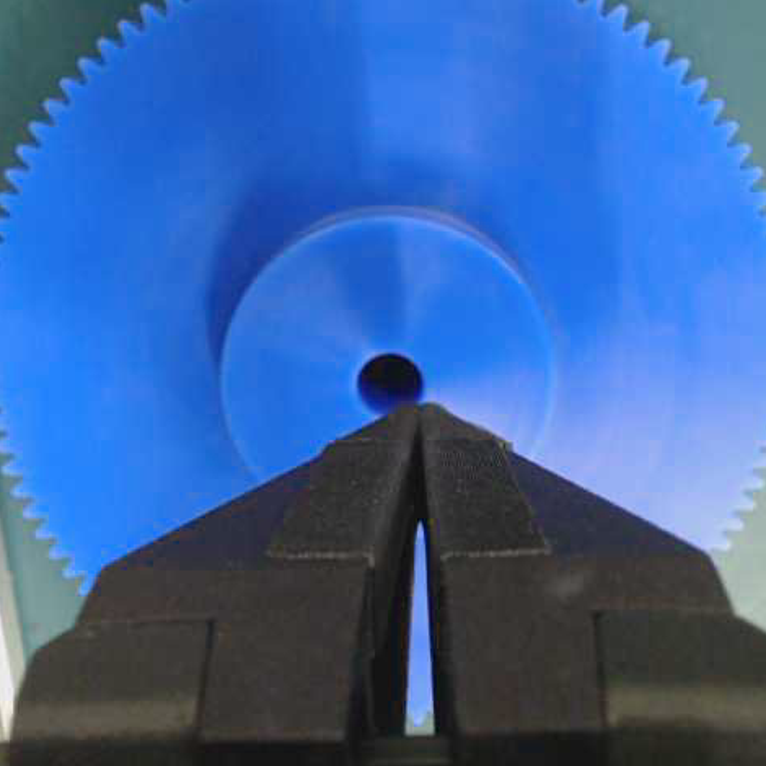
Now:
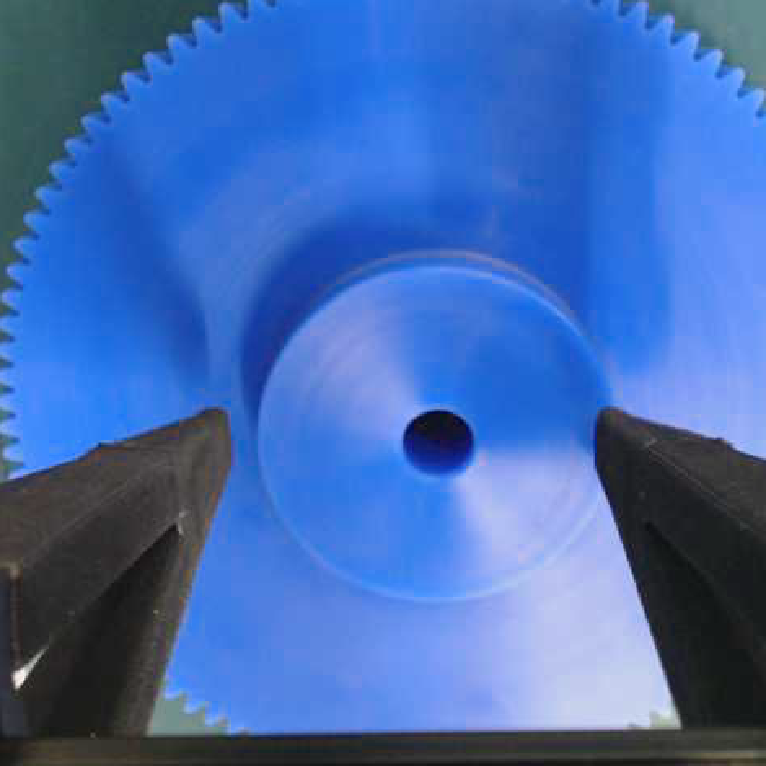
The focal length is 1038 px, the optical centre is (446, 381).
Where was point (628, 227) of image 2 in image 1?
[567, 186]
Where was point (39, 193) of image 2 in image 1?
[20, 150]
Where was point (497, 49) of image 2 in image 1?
[446, 19]
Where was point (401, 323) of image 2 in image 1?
[355, 271]
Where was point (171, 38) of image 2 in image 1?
[144, 6]
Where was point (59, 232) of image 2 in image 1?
[38, 185]
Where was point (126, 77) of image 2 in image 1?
[101, 42]
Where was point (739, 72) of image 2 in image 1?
[668, 44]
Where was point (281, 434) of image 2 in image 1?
[242, 376]
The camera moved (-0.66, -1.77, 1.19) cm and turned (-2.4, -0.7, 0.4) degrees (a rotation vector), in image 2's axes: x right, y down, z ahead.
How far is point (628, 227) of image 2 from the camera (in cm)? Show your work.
In image 1: (567, 186)
Lens distortion: small
With the camera's turn undone = (567, 186) rotated by (2.4, 0.7, -0.4) degrees = (579, 139)
Shift in y = 139 − 227 = -88 px
Pixels from centre = 139 − 381 = -242 px
Depth = (focal length × move down − pixels from centre × move ahead) ÷ shift = (1038 × (-1.77) − (-242) × 1.19) ÷ (-88) = (-1837.26 − (-287.98)) ÷ (-88) = -1549.28 ÷ (-88) = 17.6 cm
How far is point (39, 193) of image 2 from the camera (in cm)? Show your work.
In image 1: (20, 150)
Lens distortion: small
With the camera's turn undone = (20, 150) rotated by (2.4, 0.7, -0.4) degrees = (29, 108)
Shift in y = 108 − 193 = -85 px
Pixels from centre = 108 − 381 = -273 px
Depth = (focal length × move down − pixels from centre × move ahead) ÷ shift = (1038 × (-1.77) − (-273) × 1.19) ÷ (-85) = (-1837.26 − (-324.87)) ÷ (-85) = -1512.39 ÷ (-85) = 17.8 cm
